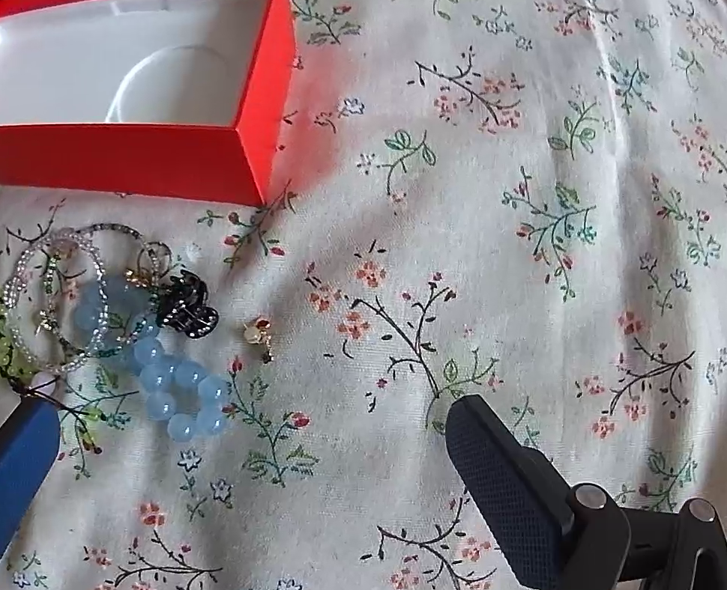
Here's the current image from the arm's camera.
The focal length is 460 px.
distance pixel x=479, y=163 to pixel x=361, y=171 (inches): 2.0
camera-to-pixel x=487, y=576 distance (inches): 6.0
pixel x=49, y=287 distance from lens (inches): 6.8
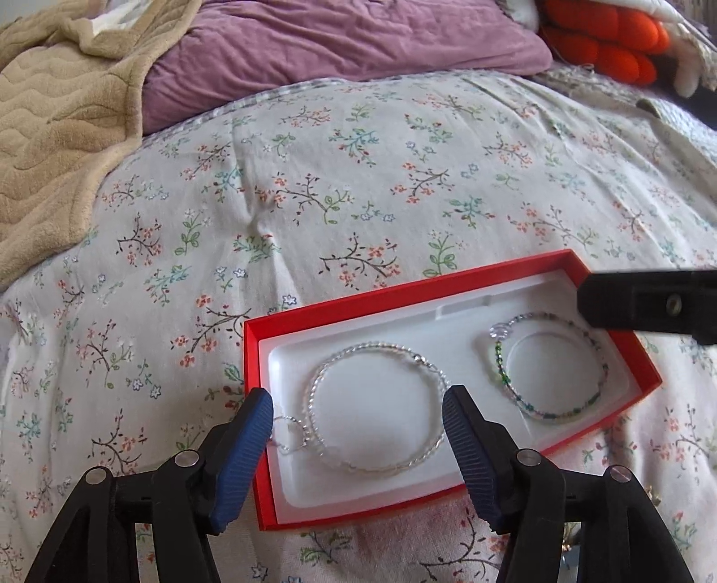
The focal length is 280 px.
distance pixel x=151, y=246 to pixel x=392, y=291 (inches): 9.7
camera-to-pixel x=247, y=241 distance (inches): 10.1
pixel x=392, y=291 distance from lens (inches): 5.9
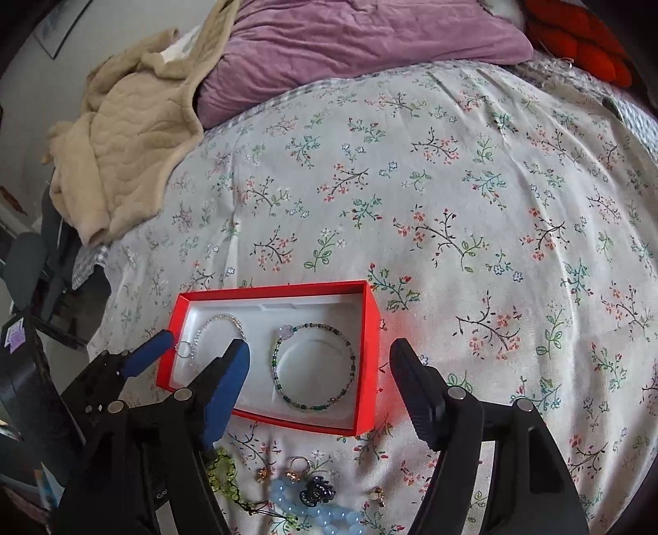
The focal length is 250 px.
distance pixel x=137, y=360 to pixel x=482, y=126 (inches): 16.3
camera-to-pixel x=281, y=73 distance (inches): 15.4
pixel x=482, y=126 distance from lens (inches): 8.2
